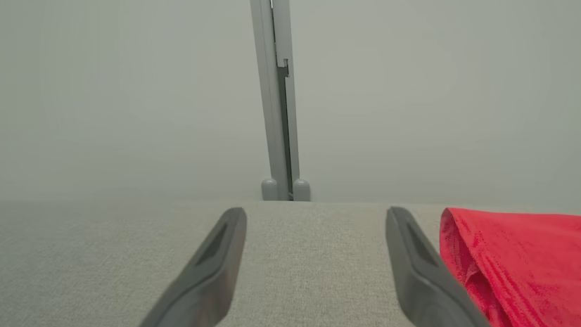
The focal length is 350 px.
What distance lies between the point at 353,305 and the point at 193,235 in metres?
0.20

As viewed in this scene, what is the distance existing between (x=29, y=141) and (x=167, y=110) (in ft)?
1.25

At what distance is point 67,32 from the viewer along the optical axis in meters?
0.74

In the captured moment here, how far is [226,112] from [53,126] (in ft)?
1.39

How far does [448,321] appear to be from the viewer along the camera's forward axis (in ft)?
0.22

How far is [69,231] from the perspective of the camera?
0.43 meters

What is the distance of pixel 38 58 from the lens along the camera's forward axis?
2.528 ft

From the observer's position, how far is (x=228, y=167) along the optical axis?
81.4cm

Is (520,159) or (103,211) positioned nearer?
(103,211)

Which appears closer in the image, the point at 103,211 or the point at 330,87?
the point at 103,211

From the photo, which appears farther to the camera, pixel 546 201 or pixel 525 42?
pixel 546 201

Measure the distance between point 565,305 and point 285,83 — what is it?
0.62 metres

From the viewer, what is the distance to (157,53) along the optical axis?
0.73m

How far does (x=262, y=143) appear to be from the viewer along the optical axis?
780 millimetres

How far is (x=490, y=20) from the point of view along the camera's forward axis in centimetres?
60.6

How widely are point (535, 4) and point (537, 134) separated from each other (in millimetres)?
243

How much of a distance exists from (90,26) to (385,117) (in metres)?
0.62

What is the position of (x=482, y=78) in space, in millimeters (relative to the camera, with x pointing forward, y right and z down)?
(645, 361, -161)

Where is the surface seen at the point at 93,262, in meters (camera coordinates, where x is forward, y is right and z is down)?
(0.361, -0.206, 0.103)

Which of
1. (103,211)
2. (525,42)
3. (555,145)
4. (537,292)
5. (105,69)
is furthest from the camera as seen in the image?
(105,69)

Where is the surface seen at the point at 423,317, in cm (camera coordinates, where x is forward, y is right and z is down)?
(7.4, 2.9, 3.4)

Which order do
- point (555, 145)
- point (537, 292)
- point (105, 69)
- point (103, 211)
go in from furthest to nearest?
1. point (105, 69)
2. point (555, 145)
3. point (103, 211)
4. point (537, 292)

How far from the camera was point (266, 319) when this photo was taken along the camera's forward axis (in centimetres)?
27.5
